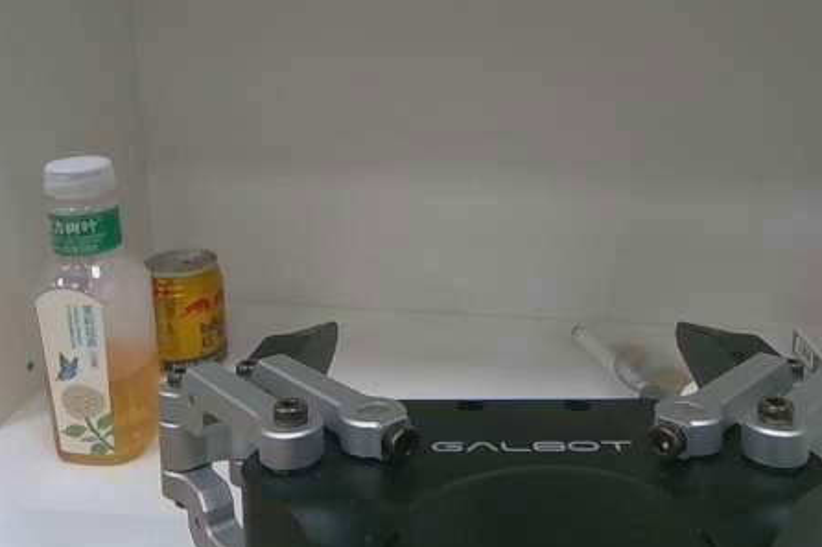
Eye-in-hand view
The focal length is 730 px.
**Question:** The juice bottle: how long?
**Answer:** 207mm.

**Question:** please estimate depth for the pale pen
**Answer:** 620mm.

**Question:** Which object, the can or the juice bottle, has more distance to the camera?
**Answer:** The can.

